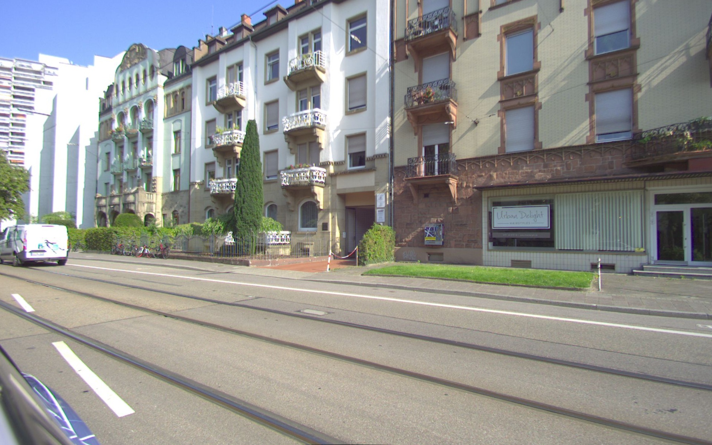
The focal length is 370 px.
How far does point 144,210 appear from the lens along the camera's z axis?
33.6 m

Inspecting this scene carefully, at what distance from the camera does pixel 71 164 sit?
2100 inches

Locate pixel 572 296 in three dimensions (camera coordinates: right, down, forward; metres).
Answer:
(5.85, 1.92, 9.77)

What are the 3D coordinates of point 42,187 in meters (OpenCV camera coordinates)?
(-51.47, -5.48, 61.88)

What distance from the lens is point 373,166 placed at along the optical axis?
21.0 metres

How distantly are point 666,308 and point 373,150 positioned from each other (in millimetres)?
15210

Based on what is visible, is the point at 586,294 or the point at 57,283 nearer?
the point at 586,294

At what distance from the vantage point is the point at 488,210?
56.2 feet

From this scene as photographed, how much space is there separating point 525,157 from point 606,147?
2.97 metres

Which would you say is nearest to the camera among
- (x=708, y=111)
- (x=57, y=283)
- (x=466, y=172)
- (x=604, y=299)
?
(x=604, y=299)

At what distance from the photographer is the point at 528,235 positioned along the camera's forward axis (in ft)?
52.9

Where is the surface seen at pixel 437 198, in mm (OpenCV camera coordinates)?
(4408, -1102, 18718)

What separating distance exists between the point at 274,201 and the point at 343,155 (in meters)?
6.42

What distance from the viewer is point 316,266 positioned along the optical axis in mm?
18379

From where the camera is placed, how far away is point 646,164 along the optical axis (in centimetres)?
1365

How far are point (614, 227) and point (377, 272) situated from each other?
30.9 ft

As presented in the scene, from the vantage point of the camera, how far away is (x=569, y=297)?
9781 millimetres

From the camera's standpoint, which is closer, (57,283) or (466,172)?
(57,283)

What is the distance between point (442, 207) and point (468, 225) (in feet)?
5.19

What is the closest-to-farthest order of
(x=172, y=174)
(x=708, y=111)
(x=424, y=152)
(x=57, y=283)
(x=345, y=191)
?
(x=57, y=283), (x=708, y=111), (x=424, y=152), (x=345, y=191), (x=172, y=174)

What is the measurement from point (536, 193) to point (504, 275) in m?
5.52

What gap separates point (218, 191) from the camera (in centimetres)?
2719

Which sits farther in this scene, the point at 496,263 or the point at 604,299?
the point at 496,263
